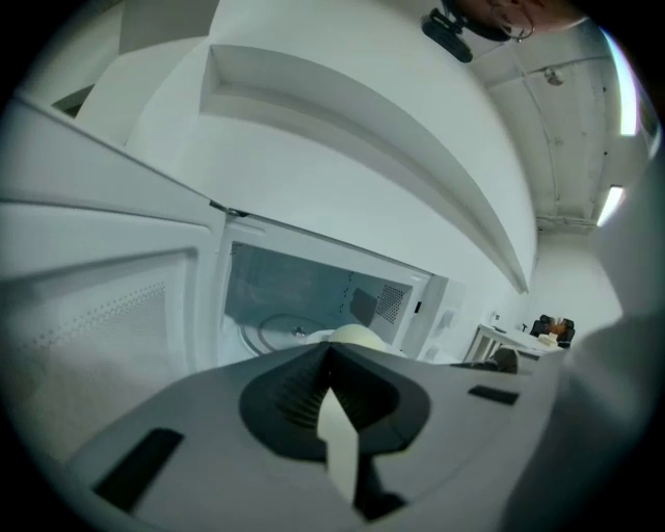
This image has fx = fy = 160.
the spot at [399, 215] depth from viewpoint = 21.8 inches.
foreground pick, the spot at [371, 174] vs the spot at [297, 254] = The spot at [297, 254].
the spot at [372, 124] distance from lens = 16.4 inches.
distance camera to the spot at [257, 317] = 13.3 inches.
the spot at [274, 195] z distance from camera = 15.9 inches.
